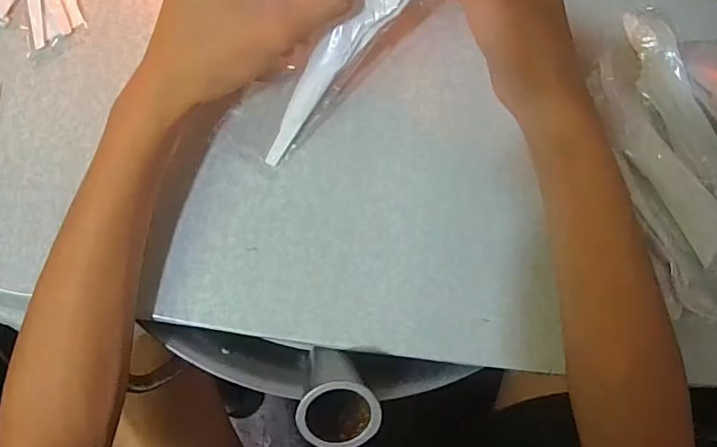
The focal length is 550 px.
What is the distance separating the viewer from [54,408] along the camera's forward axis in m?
0.255

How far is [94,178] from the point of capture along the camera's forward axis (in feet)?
0.875

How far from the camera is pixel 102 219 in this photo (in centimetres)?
26.4

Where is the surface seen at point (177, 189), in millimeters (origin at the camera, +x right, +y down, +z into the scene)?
(-106, -21, 313)

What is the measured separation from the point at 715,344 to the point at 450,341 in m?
0.212

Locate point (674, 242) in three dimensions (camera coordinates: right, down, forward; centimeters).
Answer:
(22.7, 0.9, 34.9)

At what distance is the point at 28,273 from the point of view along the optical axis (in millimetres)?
307

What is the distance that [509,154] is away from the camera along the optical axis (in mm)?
355

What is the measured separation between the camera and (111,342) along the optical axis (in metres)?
0.275

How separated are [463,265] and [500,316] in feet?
0.133

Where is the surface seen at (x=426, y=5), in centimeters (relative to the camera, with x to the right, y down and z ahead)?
(5.0, -15.1, 36.2)

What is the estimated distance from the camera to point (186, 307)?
0.316m

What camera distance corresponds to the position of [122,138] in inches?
10.39

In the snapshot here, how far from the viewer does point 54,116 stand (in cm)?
32.4
